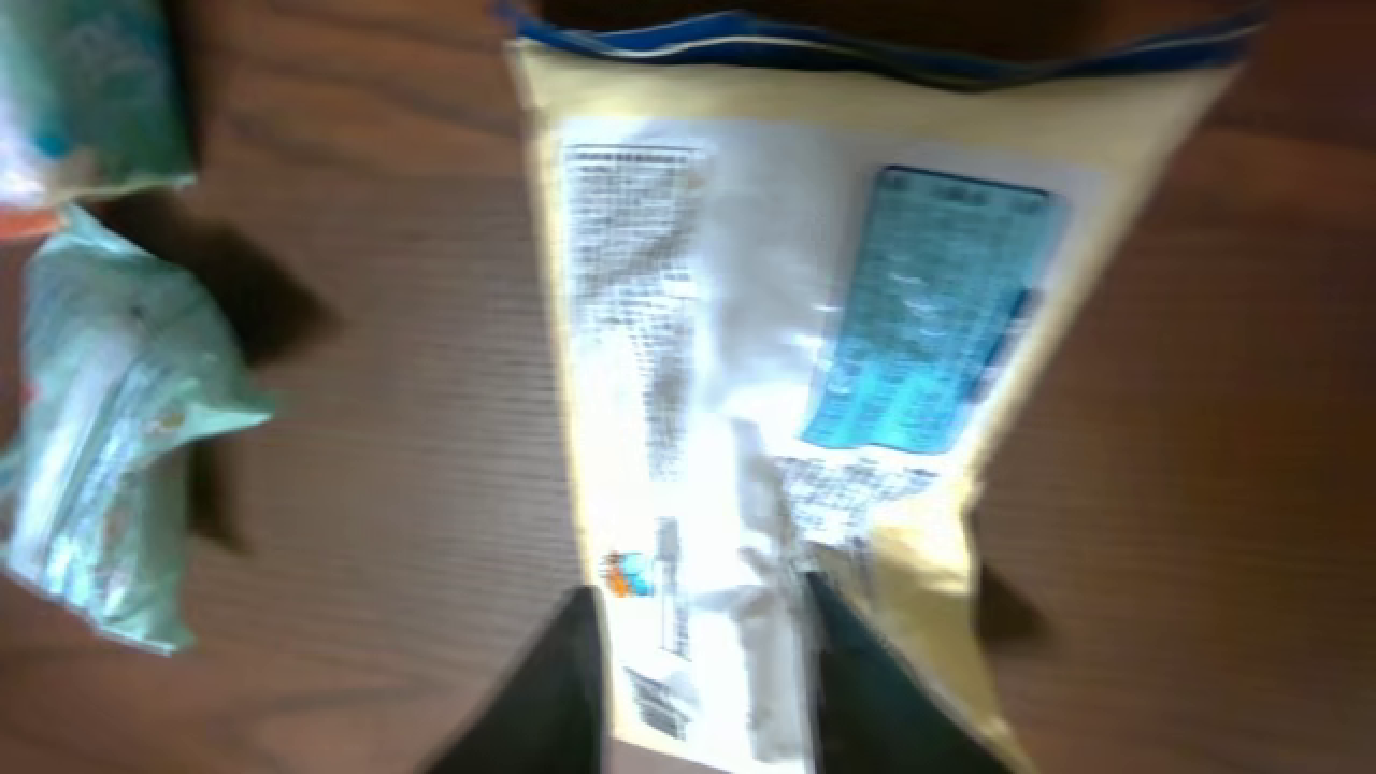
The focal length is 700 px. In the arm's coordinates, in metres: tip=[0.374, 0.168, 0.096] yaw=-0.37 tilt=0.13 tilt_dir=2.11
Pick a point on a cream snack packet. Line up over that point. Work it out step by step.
Cream snack packet: pixel (833, 228)
Spot straight below the gripper: (723, 381)
Offset right in the picture ≈ 0.024 m
Offset up in the picture ≈ 0.045 m
Picture right, in the arm's axes = (cos(yaw), sin(yaw)) = (cos(-0.37), sin(-0.37)) = (0.932, -0.362)
Picture up, in the arm's axes = (-sin(yaw), cos(yaw)) = (0.362, 0.932)
Move = offset right × picture right + offset up × picture up = 0.024 × (0.932, -0.362) + 0.045 × (0.362, 0.932) = (0.039, 0.033) m
Target = tip + move = (0.374, 0.168) + (0.039, 0.033) = (0.413, 0.201) m
Length of the move = √(0.039² + 0.033²) = 0.051 m
Lined up before the move (within 0.02 m)? 0.051 ≥ 0.02, so no
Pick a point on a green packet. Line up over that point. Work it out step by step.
Green packet: pixel (136, 377)
Spot straight below the gripper: (723, 381)
Offset right in the picture ≈ -0.140 m
Offset up in the picture ≈ 0.010 m
Picture right, in the arm's axes = (cos(yaw), sin(yaw)) = (cos(-0.37), sin(-0.37)) = (0.932, -0.362)
Picture up, in the arm's axes = (-sin(yaw), cos(yaw)) = (0.362, 0.932)
Move = offset right × picture right + offset up × picture up = -0.140 × (0.932, -0.362) + 0.010 × (0.362, 0.932) = (-0.127, 0.060) m
Target = tip + move = (0.374, 0.168) + (-0.127, 0.060) = (0.247, 0.228) m
Length of the move = √((-0.127)² + 0.060²) = 0.140 m
Lined up before the move (within 0.02 m)? 0.140 ≥ 0.02, so no
